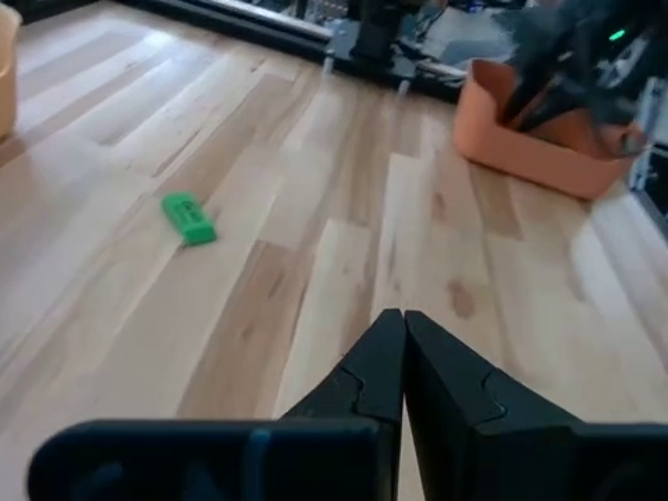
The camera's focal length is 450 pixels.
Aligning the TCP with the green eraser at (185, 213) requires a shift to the left.
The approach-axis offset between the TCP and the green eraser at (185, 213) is 7.9 in.
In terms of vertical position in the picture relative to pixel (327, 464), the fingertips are further up.
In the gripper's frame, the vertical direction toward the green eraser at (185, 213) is down.
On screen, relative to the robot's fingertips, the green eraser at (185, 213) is higher.
